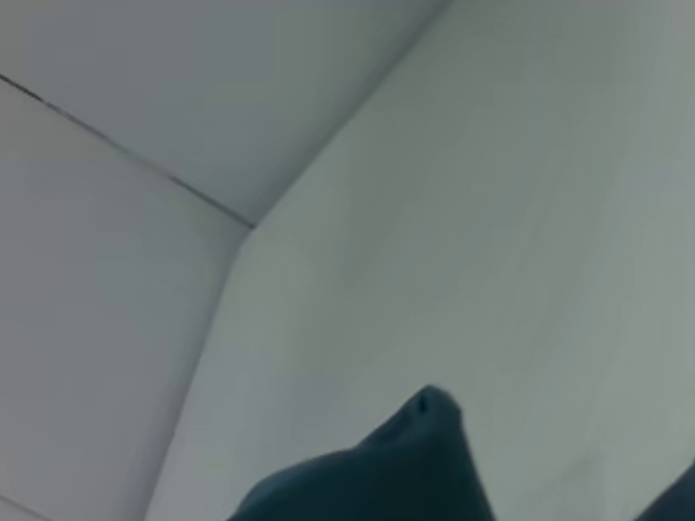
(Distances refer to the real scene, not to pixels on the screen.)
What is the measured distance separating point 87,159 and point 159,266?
12.1 cm

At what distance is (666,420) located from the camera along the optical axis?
50.6 centimetres

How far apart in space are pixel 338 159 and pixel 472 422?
1.839 feet

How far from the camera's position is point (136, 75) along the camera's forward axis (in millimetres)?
1218

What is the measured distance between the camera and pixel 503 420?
627 mm

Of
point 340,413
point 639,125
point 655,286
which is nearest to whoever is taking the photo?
point 655,286

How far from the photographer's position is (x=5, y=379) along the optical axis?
3.675 ft

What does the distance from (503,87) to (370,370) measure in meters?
0.204

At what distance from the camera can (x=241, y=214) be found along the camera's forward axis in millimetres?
1320

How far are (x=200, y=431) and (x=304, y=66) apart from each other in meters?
0.323

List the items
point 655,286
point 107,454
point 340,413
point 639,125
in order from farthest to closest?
point 107,454
point 340,413
point 639,125
point 655,286

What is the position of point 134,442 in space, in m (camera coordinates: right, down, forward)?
(-0.179, 0.153, 1.155)

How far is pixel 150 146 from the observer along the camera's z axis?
1.277m

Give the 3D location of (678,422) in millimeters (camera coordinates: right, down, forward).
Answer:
(120, 59, 499)

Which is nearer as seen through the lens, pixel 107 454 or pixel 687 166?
pixel 687 166

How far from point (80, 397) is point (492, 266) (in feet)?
1.710

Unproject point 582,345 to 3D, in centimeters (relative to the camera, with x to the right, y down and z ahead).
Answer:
(10.3, 3.7, 59.6)

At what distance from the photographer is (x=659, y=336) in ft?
1.780

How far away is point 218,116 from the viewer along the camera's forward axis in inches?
48.70

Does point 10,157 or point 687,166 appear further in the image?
point 10,157

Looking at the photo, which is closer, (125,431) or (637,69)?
(637,69)

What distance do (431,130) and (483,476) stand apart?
1.338ft

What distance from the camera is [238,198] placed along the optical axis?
51.45 inches
